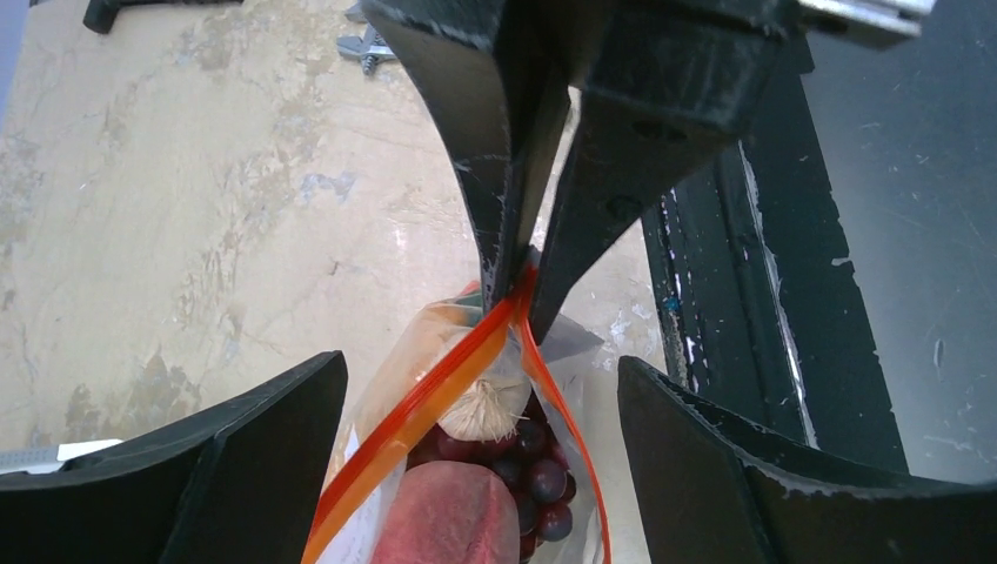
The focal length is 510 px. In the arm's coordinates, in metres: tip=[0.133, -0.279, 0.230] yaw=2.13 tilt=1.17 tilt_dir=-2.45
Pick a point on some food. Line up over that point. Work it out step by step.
Food: at (452, 523)
Spot straight below the gripper: (479, 367)
Gap right in the image ≈ -0.032 m
Gap up in the image ≈ -0.051 m
Image right, in the arm's axes = (cos(yaw), sin(yaw)) = (cos(2.13), sin(2.13)) = (-0.531, 0.848)
Image up, in the arm's axes = (-sin(yaw), cos(yaw)) = (-0.848, -0.531)
Move = gap right · image right + gap up · image up = -0.032 · (-0.531, 0.848) + (-0.051) · (-0.848, -0.531) = (0.060, 0.000) m
Target = tip + move = (0.133, -0.279) + (0.060, 0.000) = (0.193, -0.279) m
Length of the move = √(0.060² + 0.000²) = 0.060 m
Already lined up (within 0.02 m)? 0.060 ≥ 0.02, so no
